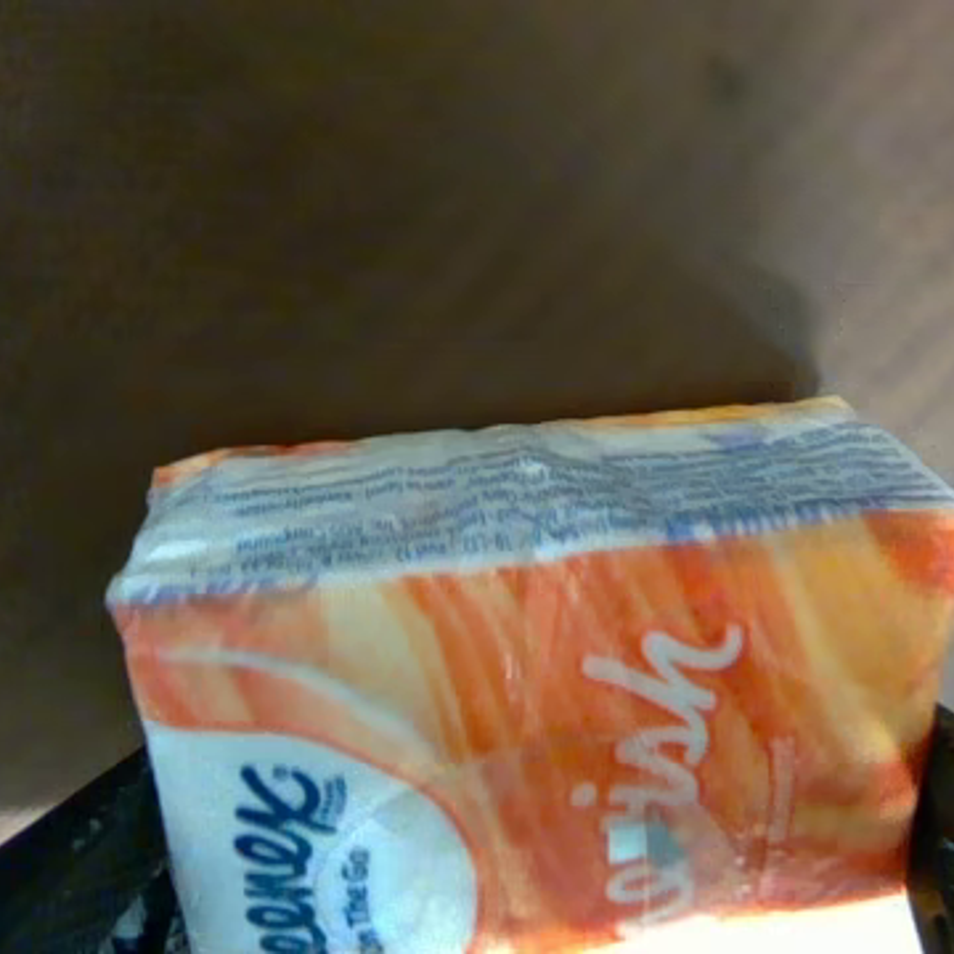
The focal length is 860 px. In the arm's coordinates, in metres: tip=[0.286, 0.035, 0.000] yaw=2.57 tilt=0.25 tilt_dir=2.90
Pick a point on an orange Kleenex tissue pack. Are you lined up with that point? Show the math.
Orange Kleenex tissue pack: at (541, 666)
Going straight down, the gripper lands at: (531, 789)
Offset right in the picture ~ -0.003 m
Offset up in the picture ~ 0.027 m
Picture right, in the arm's axes = (cos(yaw), sin(yaw)) = (cos(2.57), sin(2.57)) = (-0.841, 0.541)
Picture up, in the arm's axes = (-sin(yaw), cos(yaw)) = (-0.541, -0.841)
Move = offset right * picture right + offset up * picture up = -0.003 * (-0.841, 0.541) + 0.027 * (-0.541, -0.841) = (-0.012, -0.024) m
Goal = tip + move = (0.286, 0.035) + (-0.012, -0.024) = (0.274, 0.011) m
Length of the move = sqrt((-0.012)**2 + (-0.024)**2) = 0.027 m
Lined up (within 0.02 m)? 0.027 >= 0.02, so no
